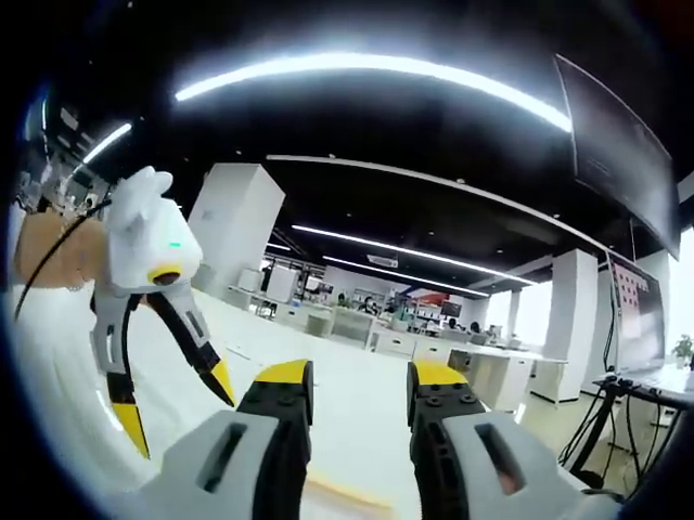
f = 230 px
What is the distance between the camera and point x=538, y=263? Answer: I'd estimate 372.5 cm.
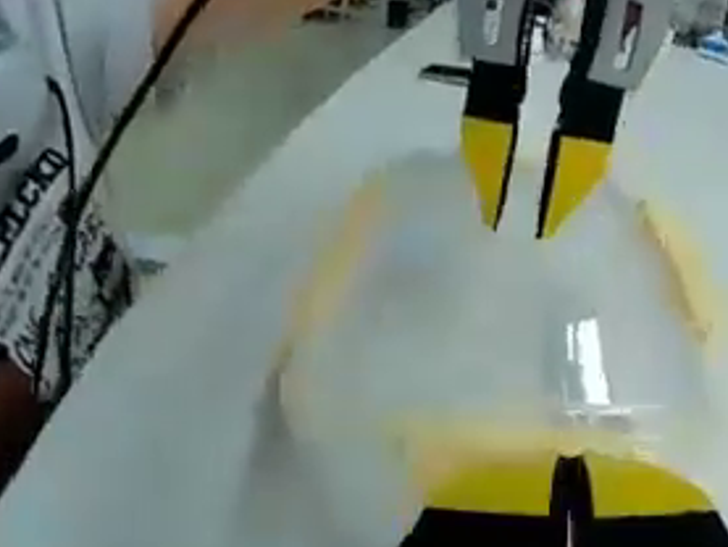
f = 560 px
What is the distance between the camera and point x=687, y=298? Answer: I'd estimate 32.7 cm.
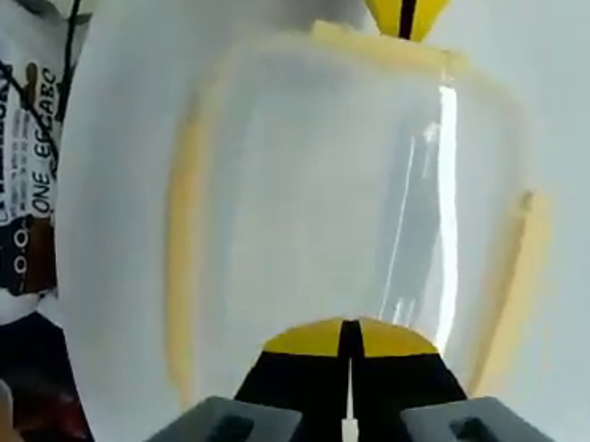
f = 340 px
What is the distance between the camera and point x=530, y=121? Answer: I'd estimate 18.6 cm.
